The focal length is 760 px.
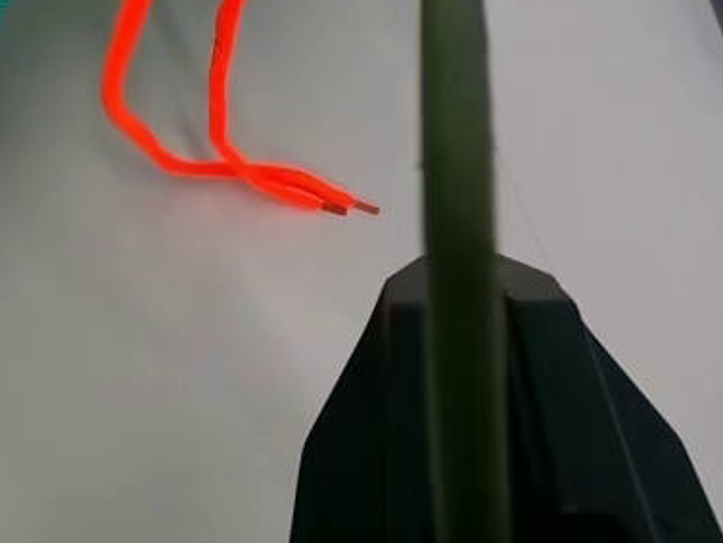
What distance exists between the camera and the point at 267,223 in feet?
0.823

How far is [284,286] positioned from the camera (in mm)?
251

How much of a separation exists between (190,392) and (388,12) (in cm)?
16.7

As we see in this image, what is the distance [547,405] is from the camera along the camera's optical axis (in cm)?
6.7

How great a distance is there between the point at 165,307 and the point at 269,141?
67 millimetres

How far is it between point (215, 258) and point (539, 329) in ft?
0.583

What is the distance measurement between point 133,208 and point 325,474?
0.175 metres

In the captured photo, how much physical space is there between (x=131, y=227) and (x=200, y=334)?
38 mm

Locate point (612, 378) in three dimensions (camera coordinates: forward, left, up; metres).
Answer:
(0.073, -0.024, -0.010)

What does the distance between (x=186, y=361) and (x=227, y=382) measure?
0.015 m

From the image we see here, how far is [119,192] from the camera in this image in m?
0.223

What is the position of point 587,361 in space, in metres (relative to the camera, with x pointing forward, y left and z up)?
(0.071, -0.021, -0.008)

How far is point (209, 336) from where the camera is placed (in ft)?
0.770

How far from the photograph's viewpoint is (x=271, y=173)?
0.824 ft

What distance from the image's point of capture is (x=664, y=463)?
66mm

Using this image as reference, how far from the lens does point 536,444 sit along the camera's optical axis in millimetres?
65

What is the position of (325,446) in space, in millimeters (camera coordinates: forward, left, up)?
(69, 3, -16)

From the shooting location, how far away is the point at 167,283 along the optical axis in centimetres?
22.9
